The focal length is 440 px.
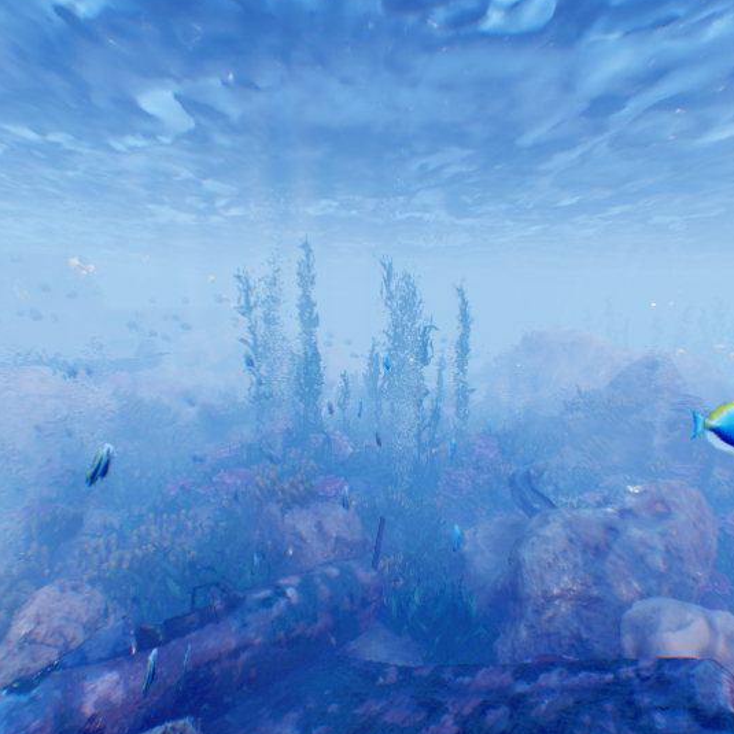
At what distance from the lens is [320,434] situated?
16347mm

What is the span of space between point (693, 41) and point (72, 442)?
2324 cm

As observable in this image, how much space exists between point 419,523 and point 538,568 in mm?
5433

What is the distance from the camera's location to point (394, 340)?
62.4 ft

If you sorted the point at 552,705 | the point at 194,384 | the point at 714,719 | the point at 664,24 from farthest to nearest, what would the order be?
1. the point at 194,384
2. the point at 664,24
3. the point at 552,705
4. the point at 714,719

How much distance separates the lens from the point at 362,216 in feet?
97.8

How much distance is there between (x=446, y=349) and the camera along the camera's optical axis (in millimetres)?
59842

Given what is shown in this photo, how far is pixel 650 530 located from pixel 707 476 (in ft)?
24.0

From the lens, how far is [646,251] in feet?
135

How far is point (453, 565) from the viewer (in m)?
11.0

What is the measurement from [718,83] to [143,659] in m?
18.5

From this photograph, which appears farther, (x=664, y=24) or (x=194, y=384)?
(x=194, y=384)

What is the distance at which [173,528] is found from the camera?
38.5 feet

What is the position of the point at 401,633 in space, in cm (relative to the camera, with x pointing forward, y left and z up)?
(839, -69, -518)

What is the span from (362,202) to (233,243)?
20.7 m

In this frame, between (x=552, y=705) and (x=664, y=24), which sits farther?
(x=664, y=24)

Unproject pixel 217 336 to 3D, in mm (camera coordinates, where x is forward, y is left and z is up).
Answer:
(39879, 13104, 2609)

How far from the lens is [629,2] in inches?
362

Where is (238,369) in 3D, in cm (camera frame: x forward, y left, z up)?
(3508, 997, -27)

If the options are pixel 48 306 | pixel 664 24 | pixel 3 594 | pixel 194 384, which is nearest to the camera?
pixel 3 594

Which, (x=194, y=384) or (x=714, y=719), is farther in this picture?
(x=194, y=384)

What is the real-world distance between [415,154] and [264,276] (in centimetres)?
6281

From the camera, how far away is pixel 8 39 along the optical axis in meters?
11.7
